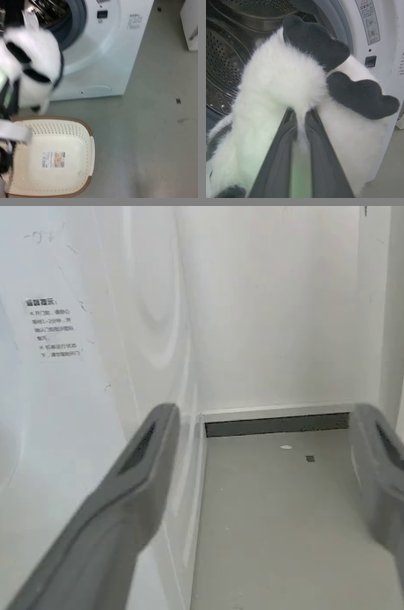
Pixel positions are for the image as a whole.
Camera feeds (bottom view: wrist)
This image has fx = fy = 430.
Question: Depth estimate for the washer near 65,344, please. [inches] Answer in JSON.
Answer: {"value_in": 13.5}

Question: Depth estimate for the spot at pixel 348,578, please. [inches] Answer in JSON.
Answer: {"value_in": 25.3}

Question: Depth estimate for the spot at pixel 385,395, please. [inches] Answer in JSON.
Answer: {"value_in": 22.2}

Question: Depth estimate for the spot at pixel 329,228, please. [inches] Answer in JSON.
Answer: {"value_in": 29.5}

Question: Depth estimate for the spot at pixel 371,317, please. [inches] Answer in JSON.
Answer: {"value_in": 22.7}

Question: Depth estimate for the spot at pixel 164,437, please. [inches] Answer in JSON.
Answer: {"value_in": 4.0}

